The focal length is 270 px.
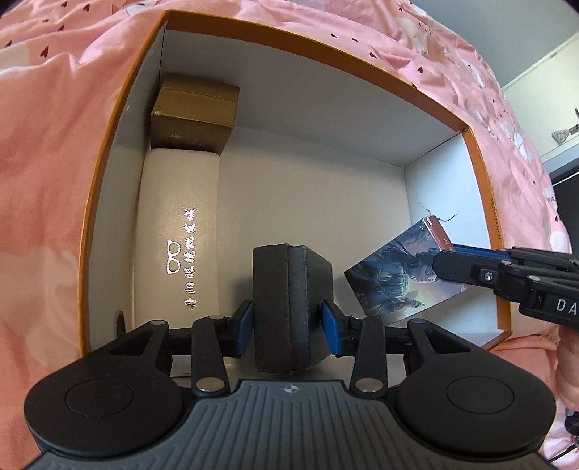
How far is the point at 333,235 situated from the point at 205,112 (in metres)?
0.155

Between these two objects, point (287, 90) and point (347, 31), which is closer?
point (287, 90)

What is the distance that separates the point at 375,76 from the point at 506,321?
0.238m

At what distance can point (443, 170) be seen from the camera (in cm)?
26.0

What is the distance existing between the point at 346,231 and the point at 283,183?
0.076 meters

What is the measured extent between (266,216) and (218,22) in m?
0.157

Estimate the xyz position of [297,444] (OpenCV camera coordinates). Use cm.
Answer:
(0.1, 4.0, 4.2)

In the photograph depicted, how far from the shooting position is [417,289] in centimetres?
16.8

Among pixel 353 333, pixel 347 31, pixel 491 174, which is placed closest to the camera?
pixel 353 333

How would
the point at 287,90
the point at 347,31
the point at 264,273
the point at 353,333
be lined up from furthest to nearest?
the point at 347,31, the point at 287,90, the point at 264,273, the point at 353,333

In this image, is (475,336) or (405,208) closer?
(475,336)

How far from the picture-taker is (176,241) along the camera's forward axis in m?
0.164

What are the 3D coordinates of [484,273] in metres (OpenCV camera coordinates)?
(0.111, 0.019, 0.125)

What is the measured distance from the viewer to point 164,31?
0.117 meters

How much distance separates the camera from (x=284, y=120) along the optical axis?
228 millimetres

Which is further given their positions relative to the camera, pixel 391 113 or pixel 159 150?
pixel 391 113

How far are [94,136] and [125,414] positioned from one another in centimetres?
21.4

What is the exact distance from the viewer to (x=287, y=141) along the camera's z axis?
0.250 metres

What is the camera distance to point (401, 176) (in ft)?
1.024

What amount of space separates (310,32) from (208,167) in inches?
9.25

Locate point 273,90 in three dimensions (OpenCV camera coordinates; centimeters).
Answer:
(-1.3, -11.9, 18.9)

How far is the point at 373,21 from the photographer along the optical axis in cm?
37.5

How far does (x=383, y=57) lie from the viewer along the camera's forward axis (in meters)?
0.335
